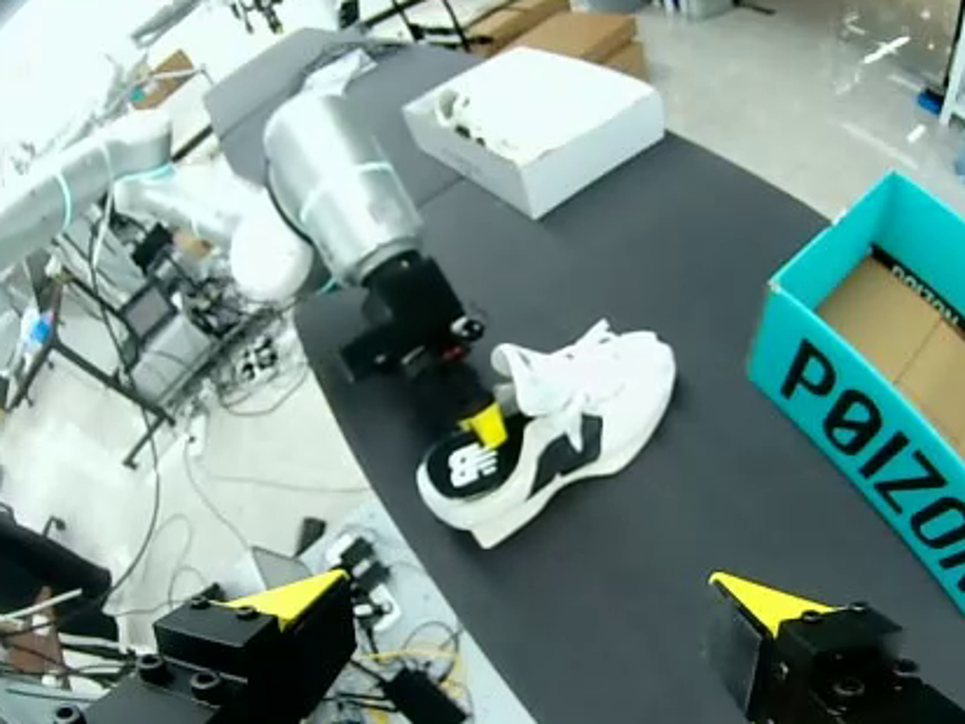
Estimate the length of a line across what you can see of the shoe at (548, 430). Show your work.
Actual span ≈ 24.2 cm
Endpoints: (477, 541), (610, 335)
Span in pixels = √((610 - 477)² + (541 - 335)²) = 245 px
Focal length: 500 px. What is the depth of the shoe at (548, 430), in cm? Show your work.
Distance from the camera = focal length × actual span / span in pixels = 500 × 24.2 / 245 = 49.4 cm
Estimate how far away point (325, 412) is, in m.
1.621
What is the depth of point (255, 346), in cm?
182.1
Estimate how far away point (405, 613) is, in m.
1.133
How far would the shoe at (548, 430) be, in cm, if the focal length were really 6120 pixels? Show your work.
Distance from the camera = focal length × actual span / span in pixels = 6120 × 24.2 / 245 = 604.5 cm
